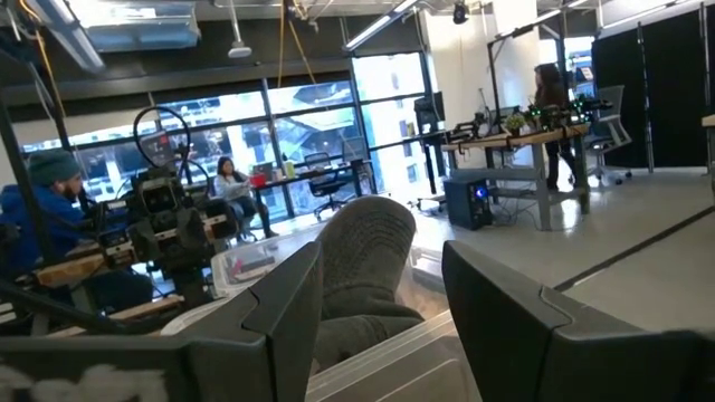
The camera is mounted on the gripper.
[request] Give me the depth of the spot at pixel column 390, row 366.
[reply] 21.9 cm.
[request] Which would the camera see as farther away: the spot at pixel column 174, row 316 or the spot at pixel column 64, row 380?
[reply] The spot at pixel column 174, row 316.
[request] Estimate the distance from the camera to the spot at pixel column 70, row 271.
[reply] 153.5 cm.
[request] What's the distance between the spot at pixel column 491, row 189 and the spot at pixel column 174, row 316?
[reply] 340.5 cm.
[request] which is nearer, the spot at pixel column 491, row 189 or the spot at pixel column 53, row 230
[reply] The spot at pixel column 53, row 230.
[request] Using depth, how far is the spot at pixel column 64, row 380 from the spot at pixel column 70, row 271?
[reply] 194.1 cm.
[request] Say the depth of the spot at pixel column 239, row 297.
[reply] 6.9 cm.
